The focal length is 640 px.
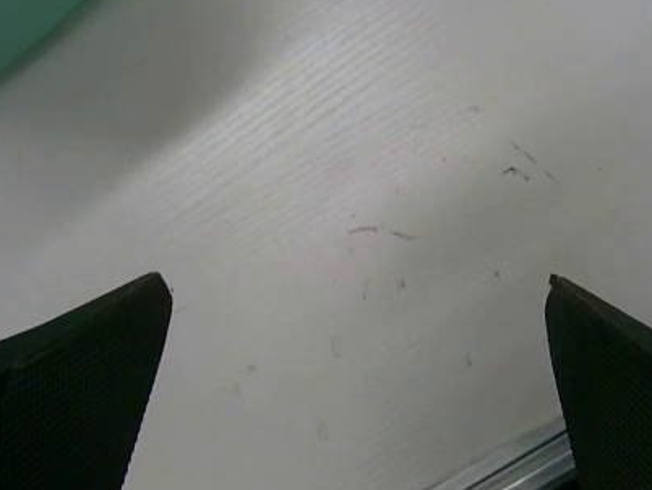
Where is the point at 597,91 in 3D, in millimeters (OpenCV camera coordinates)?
(141, -80, 316)

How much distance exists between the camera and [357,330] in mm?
354

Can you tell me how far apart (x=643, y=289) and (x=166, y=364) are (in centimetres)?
26.8

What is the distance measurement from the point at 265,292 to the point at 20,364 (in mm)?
267

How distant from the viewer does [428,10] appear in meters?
0.329

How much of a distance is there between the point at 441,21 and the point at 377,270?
0.138 metres

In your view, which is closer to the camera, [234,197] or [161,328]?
[161,328]

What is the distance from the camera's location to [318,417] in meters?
0.364

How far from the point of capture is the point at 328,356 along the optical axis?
1.178 feet

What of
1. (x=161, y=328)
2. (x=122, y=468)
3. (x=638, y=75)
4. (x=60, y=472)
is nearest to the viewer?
(x=60, y=472)

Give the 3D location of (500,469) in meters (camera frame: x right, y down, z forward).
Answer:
(0.097, 0.124, 0.348)

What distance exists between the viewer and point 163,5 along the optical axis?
357 millimetres

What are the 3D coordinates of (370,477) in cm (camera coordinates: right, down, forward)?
(2.6, 13.1, 36.1)

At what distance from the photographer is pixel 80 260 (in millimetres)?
382

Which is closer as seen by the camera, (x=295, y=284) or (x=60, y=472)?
(x=60, y=472)

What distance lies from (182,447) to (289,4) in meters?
0.259

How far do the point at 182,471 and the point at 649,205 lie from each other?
302mm

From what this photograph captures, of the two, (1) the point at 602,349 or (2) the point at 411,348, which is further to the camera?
(2) the point at 411,348

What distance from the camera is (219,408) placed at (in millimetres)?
375

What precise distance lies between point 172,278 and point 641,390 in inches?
12.24

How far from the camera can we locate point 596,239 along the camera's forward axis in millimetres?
324

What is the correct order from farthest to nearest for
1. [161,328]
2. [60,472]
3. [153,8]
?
[153,8] → [161,328] → [60,472]

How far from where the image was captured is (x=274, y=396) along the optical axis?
1.206ft
